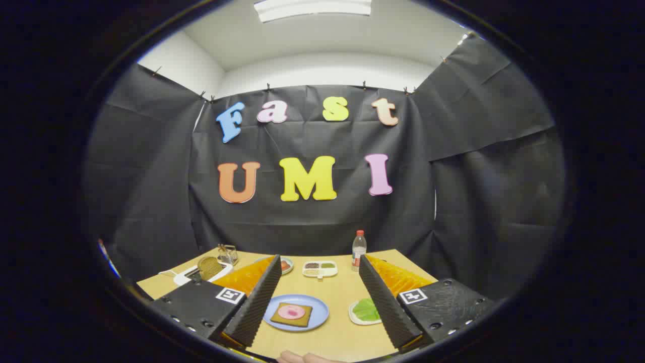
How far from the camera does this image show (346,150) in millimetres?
1059

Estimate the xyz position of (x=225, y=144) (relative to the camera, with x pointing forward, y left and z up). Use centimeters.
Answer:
(98.9, 74.9, 34.4)

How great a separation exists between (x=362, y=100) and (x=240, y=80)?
122.9cm

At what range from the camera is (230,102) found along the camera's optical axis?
3.355ft

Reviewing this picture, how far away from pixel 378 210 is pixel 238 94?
5.135 ft

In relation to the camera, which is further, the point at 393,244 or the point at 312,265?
the point at 393,244

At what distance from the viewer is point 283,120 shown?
1.042 m

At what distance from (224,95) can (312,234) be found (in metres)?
1.600

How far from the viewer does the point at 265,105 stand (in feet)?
3.419

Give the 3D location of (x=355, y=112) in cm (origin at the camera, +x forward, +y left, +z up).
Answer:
(107.9, -21.0, 62.1)

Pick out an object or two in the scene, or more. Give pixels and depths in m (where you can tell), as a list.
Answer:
- toaster [225,270]: 0.336 m
- wooden table [342,333]
- blue plate [320,318]
- leafy greens [366,309]

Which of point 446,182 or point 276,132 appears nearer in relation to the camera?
point 446,182

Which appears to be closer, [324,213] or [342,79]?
[324,213]

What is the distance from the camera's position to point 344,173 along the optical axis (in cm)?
104.4

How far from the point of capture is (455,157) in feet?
2.476

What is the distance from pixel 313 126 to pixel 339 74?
69.1 cm

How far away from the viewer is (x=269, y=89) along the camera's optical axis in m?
1.056

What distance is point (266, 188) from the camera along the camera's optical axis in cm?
99.9
